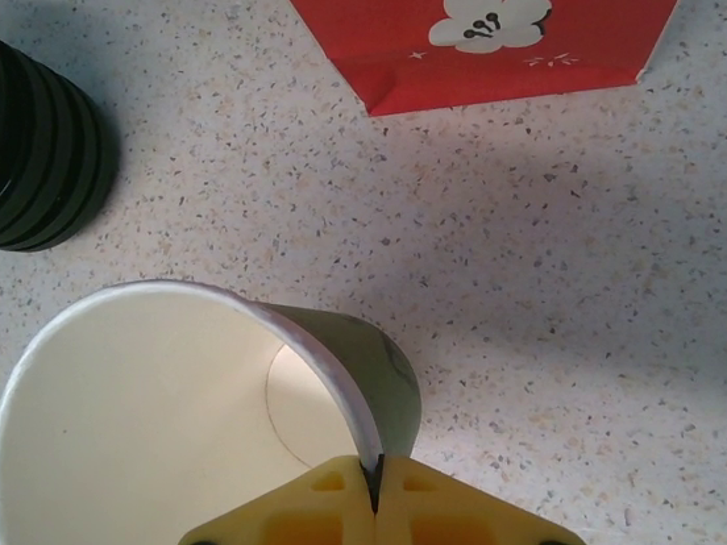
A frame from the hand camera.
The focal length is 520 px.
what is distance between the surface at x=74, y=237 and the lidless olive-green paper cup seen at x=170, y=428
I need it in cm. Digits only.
16.3
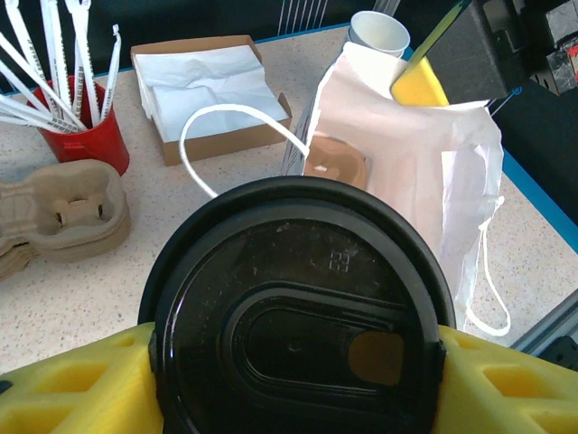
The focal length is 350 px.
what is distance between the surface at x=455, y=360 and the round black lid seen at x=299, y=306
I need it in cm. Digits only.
3.6
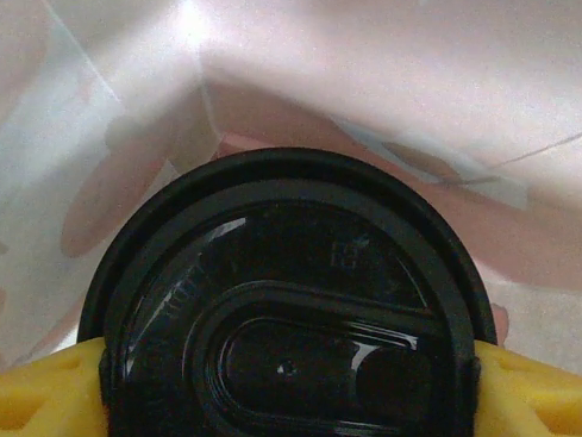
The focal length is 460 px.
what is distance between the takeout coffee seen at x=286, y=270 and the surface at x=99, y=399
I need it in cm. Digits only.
4.1
